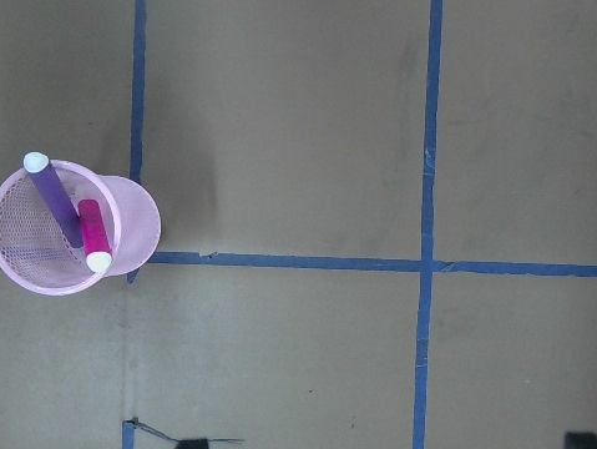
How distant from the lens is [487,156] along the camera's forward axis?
477 mm

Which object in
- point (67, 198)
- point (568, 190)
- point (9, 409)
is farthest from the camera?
point (9, 409)

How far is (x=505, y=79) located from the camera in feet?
1.557

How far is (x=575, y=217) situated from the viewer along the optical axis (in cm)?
47.3

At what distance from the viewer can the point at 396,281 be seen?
483 millimetres

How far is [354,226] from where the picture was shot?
19.09 inches

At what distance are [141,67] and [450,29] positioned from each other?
0.846 ft

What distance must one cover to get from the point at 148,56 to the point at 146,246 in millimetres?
158

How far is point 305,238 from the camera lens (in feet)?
1.600

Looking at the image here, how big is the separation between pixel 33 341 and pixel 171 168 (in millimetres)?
187

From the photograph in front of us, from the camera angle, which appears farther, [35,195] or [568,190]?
[568,190]

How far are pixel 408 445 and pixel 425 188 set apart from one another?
0.719ft

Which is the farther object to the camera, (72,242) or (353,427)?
(353,427)

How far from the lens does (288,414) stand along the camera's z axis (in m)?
0.491

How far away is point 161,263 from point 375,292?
0.597 feet

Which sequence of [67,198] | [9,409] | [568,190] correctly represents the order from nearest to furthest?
[67,198], [568,190], [9,409]

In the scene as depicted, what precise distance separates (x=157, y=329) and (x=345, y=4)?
12.35 inches

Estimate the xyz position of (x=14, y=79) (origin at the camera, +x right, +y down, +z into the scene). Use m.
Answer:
(-0.235, -0.120, 0.501)

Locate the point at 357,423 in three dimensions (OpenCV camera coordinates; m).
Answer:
(0.050, 0.169, 0.488)

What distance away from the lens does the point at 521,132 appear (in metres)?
0.474

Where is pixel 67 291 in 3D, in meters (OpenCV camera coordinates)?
(-0.155, 0.045, 0.401)

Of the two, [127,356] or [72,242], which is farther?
[127,356]

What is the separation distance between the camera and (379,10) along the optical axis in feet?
1.577
